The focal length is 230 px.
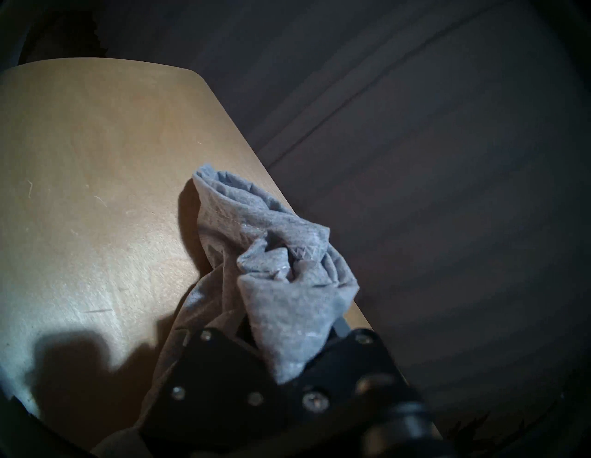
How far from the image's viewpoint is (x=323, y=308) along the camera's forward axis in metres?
0.077

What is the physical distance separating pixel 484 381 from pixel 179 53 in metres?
1.958

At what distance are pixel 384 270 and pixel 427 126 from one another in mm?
520

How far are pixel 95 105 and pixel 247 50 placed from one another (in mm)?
769

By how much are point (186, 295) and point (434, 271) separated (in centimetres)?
84.6

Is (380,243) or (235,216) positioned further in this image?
(380,243)

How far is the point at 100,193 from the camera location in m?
0.136

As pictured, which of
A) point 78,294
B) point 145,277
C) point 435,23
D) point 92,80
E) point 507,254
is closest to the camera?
point 78,294

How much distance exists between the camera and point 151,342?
122 millimetres

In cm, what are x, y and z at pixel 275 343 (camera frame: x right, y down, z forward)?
(-0.5, 3.7, 6.9)

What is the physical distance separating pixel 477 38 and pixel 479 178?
16.47 inches

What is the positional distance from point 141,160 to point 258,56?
2.517ft

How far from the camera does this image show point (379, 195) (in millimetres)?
748

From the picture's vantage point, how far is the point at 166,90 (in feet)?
0.753

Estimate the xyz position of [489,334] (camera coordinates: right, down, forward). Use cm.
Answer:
(77.1, 41.9, 72.6)

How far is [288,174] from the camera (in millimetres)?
847

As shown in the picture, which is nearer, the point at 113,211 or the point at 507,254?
the point at 113,211

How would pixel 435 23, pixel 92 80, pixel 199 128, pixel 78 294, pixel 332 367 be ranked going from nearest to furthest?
pixel 332 367 < pixel 78 294 < pixel 92 80 < pixel 199 128 < pixel 435 23

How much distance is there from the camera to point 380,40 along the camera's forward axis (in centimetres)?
56.8

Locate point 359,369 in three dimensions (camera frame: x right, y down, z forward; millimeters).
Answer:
(20, 41, 61)

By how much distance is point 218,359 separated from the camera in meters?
0.065

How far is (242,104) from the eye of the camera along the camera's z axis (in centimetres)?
80.9

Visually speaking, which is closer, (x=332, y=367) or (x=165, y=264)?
(x=332, y=367)
